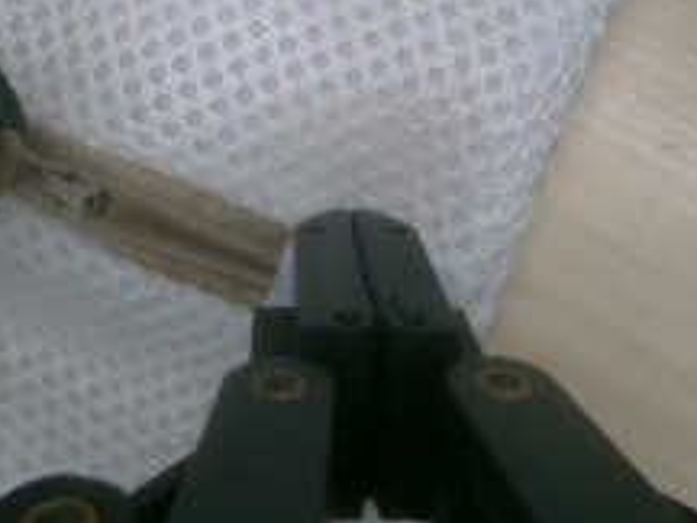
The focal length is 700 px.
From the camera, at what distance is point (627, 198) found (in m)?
0.11

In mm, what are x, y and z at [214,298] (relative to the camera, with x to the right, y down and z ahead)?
(-22, 6, 116)

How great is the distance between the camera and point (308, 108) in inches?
4.38

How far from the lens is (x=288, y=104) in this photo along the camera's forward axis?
0.11m

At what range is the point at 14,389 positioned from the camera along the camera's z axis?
11.5 cm

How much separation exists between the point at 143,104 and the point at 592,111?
0.07 meters

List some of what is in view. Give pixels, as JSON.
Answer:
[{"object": "mesh bag", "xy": [282, 14]}]

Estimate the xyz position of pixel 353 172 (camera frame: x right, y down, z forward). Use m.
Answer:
(0.001, -0.014, 0.113)

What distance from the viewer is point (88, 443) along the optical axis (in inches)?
4.35

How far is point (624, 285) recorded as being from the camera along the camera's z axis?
116 mm

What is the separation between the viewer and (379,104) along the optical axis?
0.11 m

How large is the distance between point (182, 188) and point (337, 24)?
37mm

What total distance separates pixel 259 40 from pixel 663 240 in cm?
7.1

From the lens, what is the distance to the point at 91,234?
114 millimetres
